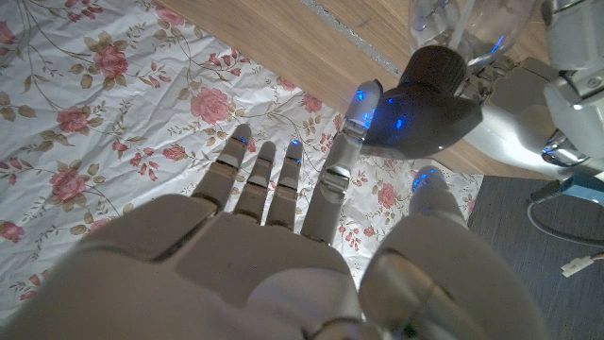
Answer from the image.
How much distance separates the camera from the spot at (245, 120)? 0.540 m or so.
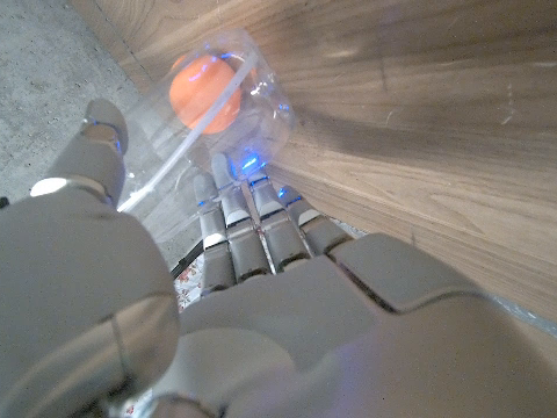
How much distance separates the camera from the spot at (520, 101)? 0.127 m or so.
